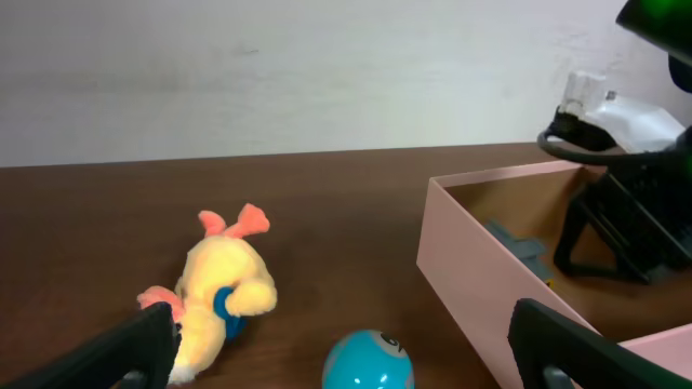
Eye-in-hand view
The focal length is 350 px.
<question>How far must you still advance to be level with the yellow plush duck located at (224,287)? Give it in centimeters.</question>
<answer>13.8 cm</answer>
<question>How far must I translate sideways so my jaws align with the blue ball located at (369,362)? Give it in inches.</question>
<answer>right: 0.5 in</answer>
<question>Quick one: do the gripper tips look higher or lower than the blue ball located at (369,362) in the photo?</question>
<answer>higher</answer>
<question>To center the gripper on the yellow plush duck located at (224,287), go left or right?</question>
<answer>left</answer>
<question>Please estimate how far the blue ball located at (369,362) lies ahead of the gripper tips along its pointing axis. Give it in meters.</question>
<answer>0.072 m</answer>
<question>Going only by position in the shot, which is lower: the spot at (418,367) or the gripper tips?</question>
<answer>the spot at (418,367)</answer>
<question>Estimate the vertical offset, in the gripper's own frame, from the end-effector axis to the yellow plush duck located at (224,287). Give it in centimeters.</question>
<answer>down: 10.9 cm</answer>
